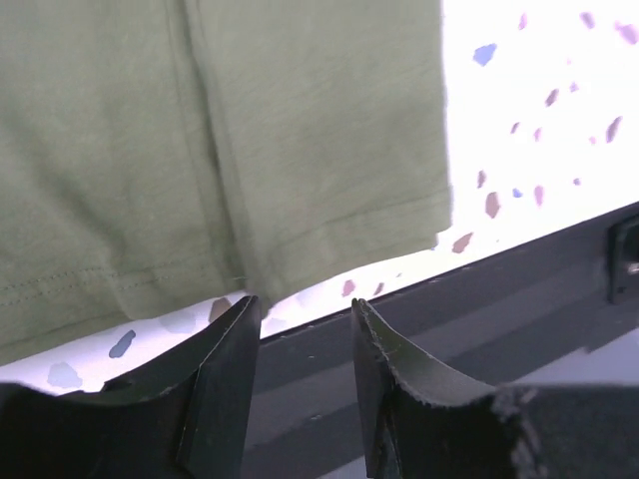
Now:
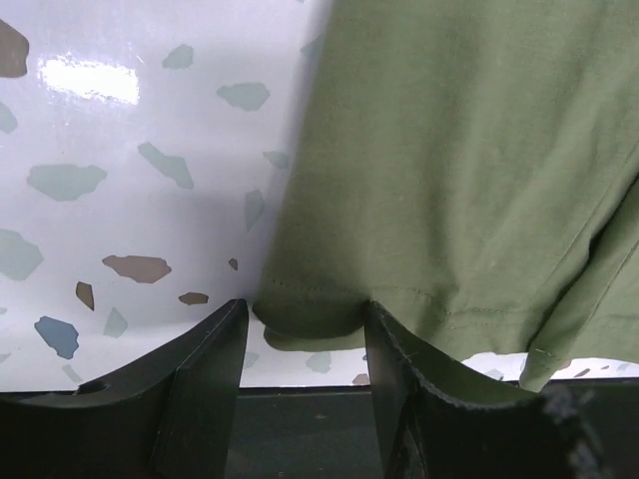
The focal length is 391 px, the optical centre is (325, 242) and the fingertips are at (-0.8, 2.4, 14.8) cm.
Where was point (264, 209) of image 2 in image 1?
out of view
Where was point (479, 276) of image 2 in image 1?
[147, 233]
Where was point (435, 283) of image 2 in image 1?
[108, 256]
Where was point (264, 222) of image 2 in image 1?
out of view
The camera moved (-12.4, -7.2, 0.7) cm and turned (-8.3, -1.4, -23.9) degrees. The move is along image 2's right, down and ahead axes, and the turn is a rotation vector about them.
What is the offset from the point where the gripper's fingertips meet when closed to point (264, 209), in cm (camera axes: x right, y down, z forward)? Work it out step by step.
Same point in image 1: out of view, so can't triangulate
Depth ≈ 13.0 cm
Right of the camera = (x − centre x) × depth ÷ focal length = (264 − 325) × 13.0 ÷ 391 = -2.0 cm
Down from the camera = (y − centre y) × depth ÷ focal length = (209 − 242) × 13.0 ÷ 391 = -1.1 cm
Offset = (right, down, depth) − fingertips = (-2.0, -1.1, 13.0) − (-0.8, 2.4, 14.8) = (-1.2, -3.5, -1.8) cm
If I closed now, would that point be between the fingertips? no
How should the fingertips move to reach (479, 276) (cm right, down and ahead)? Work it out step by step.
Same point in image 1: (147, 233)
Lens distortion: small
Corrected for the turn = (147, 233) rotated by (8.3, 1.4, 23.9) degrees = (184, 107)
Parallax in x = 184 − 479 = -295 px
Pixels from centre = 184 − 325 = -141 px
Depth = (focal length × move right − pixels from centre × move ahead) ÷ parallax = (391 × (-12.4) − (-141) × 0.7) ÷ (-295) = (-4848.4 − (-98.7)) ÷ (-295) = -4749.7 ÷ (-295) = 16.1 cm
Right of the camera = (x − centre x) × depth ÷ focal length = (479 − 325) × 16.1 ÷ 391 = 6.3 cm
Down from the camera = (y − centre y) × depth ÷ focal length = (276 − 242) × 16.1 ÷ 391 = 1.4 cm
Offset = (right, down, depth) − fingertips = (6.3, 1.4, 16.1) − (-0.8, 2.4, 14.8) = (7.1, -1.0, 1.3) cm
If I closed now, would that point be between the fingertips? no
